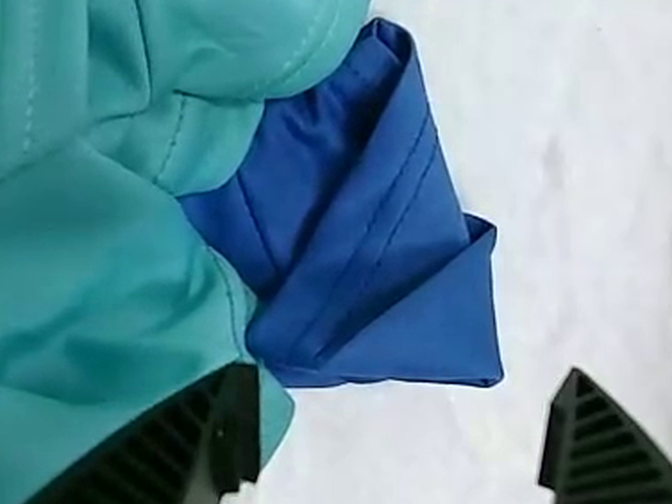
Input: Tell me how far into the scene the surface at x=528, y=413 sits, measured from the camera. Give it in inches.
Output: 9.0 in.
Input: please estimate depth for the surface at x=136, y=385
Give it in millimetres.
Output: That's 153 mm.
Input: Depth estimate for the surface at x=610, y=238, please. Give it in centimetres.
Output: It's 21.8 cm away.
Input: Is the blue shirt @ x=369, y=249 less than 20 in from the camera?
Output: yes
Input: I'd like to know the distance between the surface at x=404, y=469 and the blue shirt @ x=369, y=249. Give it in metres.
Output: About 0.076 m apart.
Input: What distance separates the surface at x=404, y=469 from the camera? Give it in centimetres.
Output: Its depth is about 23.3 cm.
